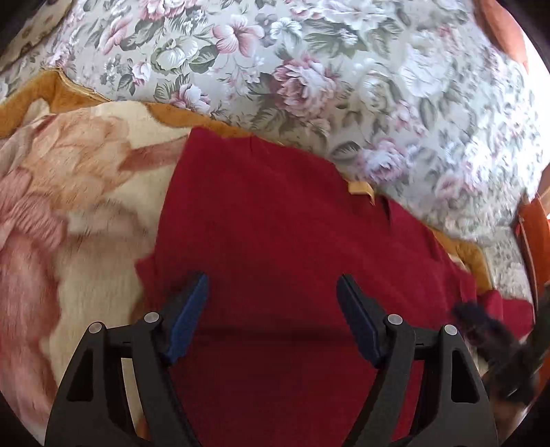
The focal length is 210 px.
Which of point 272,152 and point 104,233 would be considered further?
point 272,152

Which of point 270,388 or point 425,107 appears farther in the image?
point 425,107

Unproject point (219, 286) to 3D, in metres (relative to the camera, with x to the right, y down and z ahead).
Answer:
(-0.031, 0.036, 0.117)

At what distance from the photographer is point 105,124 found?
0.525 ft

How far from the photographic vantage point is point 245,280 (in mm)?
124

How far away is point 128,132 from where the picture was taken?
17.1cm

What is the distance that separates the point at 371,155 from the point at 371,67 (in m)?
0.126

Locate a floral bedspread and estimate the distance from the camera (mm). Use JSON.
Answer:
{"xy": [309, 69], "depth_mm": 201}

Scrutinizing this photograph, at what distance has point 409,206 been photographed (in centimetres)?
31.1

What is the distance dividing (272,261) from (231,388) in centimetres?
8.4

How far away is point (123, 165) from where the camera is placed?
14.8 centimetres

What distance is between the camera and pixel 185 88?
0.698 feet

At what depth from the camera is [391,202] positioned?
0.923 feet

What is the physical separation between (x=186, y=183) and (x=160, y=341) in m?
0.108

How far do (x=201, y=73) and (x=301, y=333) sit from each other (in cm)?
28.7

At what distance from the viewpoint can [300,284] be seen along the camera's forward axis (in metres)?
0.134

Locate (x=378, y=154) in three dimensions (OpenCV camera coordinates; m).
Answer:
(0.149, -0.099, 0.260)

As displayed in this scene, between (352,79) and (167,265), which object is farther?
(352,79)
